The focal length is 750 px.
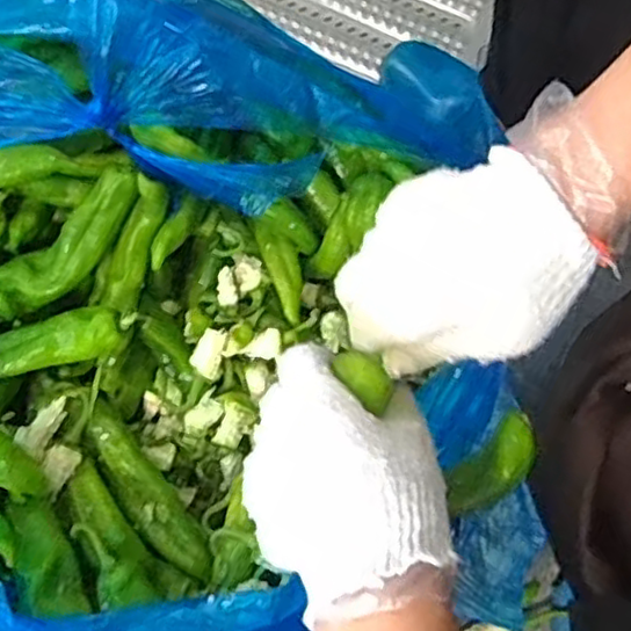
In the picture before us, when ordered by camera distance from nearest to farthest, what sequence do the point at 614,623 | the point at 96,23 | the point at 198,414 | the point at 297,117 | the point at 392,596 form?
the point at 392,596, the point at 614,623, the point at 96,23, the point at 297,117, the point at 198,414

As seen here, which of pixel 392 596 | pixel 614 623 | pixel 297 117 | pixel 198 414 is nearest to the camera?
pixel 392 596

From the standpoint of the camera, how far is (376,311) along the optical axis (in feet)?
1.092

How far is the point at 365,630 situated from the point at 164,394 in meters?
0.402

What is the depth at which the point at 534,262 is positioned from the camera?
30.2 cm

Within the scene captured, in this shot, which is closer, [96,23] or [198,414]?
[96,23]

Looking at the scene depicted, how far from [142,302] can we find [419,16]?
1.612 ft

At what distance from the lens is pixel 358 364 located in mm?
339

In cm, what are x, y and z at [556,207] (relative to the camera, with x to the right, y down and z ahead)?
(9.5, -4.3, 29.9)

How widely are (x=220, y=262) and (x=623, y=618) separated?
432 mm

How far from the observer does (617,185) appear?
29.4cm

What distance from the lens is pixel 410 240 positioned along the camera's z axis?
1.112 feet

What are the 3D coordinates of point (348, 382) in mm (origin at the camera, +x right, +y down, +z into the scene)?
(14, 29, 338)

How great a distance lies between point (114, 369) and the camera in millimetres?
632

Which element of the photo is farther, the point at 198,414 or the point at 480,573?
the point at 198,414

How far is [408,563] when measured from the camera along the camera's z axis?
0.302 meters

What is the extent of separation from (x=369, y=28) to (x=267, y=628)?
2.150 feet

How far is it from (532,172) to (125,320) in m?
0.368

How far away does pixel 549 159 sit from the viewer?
0.297 meters

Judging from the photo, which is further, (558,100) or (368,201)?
(368,201)

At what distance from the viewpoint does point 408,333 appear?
1.056 feet

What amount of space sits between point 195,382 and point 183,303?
7.5cm

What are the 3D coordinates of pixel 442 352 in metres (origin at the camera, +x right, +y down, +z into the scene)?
(0.054, 0.015, 0.327)
